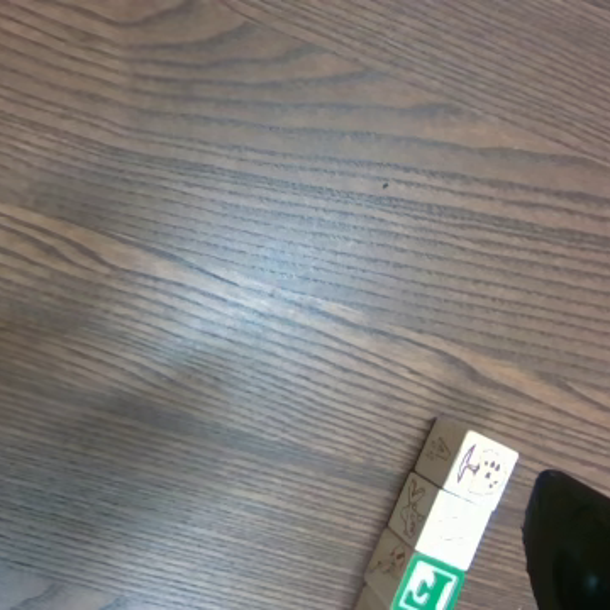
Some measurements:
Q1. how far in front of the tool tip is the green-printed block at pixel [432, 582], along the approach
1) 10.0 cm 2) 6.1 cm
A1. 1) 10.0 cm

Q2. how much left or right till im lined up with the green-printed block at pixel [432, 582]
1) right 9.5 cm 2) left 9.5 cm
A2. 1) right 9.5 cm

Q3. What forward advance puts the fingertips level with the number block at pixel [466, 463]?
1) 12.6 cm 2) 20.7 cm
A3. 1) 12.6 cm

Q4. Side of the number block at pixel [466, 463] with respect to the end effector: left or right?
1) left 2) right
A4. 2) right

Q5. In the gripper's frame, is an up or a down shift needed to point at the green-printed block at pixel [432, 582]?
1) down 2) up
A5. 1) down

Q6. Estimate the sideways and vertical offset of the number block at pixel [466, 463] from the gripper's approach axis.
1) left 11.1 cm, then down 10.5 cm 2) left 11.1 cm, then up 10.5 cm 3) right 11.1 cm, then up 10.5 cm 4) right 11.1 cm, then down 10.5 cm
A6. 4) right 11.1 cm, then down 10.5 cm

